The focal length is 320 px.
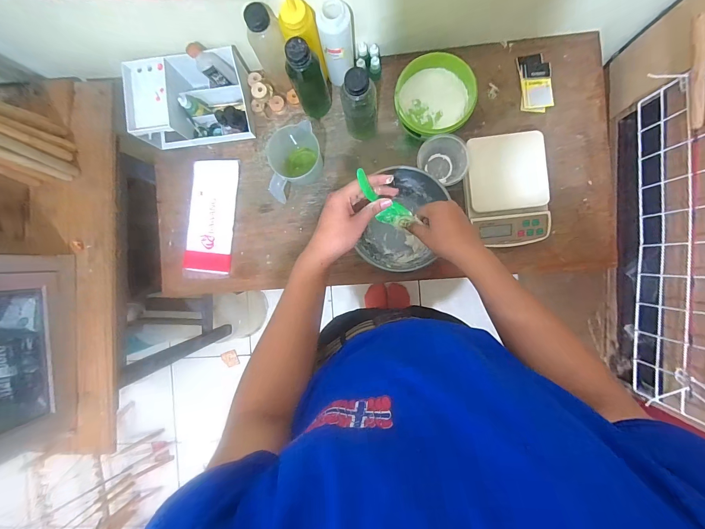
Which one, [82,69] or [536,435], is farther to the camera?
[82,69]

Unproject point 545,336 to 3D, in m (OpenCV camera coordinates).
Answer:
(0.241, 0.091, 0.398)

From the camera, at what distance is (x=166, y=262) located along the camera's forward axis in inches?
29.12

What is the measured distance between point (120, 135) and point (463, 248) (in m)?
0.75

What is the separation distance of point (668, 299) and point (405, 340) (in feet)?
1.81

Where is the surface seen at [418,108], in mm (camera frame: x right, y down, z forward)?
(144, -339, 691)

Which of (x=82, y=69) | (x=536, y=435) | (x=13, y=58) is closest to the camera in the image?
(x=536, y=435)

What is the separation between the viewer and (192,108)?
2.194 ft

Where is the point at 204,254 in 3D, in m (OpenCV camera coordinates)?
(-0.329, -0.023, 0.707)

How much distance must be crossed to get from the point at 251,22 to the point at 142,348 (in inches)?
50.34

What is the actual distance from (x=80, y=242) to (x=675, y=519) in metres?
0.91

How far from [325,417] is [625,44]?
3.174ft

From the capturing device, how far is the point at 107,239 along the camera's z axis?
66.5 centimetres

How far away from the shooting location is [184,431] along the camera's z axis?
152.5 centimetres

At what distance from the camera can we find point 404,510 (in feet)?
0.62

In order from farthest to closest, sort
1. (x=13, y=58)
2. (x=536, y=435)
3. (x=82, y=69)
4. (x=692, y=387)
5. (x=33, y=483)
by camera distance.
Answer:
1. (x=33, y=483)
2. (x=82, y=69)
3. (x=13, y=58)
4. (x=692, y=387)
5. (x=536, y=435)

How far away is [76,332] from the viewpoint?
64.7 cm

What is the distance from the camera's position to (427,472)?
0.21 metres

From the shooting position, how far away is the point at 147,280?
1.10 metres

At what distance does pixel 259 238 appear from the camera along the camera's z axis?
2.336 ft

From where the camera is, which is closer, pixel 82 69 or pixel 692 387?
pixel 692 387

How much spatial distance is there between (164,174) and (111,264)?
0.23 meters

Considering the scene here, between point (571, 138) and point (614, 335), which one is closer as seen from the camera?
point (571, 138)
